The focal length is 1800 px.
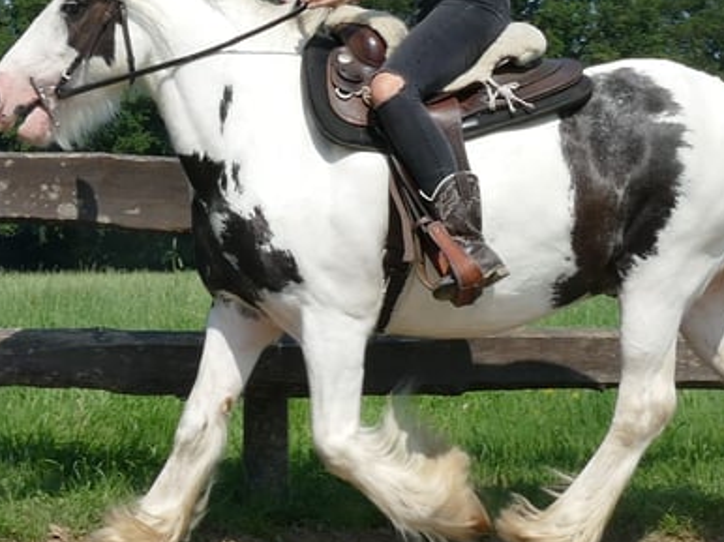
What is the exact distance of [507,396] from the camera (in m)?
9.33

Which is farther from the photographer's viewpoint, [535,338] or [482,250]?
[535,338]

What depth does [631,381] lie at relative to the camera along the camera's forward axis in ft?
21.5

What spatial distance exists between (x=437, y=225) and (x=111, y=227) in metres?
1.91

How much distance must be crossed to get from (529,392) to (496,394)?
8.7 inches

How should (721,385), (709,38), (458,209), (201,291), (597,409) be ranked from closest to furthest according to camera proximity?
(458,209)
(721,385)
(597,409)
(201,291)
(709,38)

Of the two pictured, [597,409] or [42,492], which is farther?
[597,409]

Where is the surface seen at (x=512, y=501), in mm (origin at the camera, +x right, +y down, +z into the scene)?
(603, 922, 7154)

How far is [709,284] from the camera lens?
6.90m

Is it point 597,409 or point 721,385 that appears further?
point 597,409

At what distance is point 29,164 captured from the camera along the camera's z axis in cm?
740

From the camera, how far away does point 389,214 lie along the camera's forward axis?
6296mm

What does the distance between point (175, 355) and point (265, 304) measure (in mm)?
1086

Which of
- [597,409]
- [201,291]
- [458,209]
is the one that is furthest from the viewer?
[201,291]

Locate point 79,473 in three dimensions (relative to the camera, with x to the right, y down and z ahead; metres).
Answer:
(-1.20, 0.86, 7.66)

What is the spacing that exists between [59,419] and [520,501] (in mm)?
2707

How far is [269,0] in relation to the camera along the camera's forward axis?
687 centimetres

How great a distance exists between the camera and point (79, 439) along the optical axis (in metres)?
8.00

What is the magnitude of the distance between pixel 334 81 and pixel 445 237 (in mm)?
712

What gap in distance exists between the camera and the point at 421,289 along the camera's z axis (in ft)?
21.1

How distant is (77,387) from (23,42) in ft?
4.96

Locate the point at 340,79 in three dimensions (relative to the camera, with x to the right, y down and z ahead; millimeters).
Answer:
(-76, -673, 6330)

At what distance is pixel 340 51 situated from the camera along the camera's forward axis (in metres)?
6.46
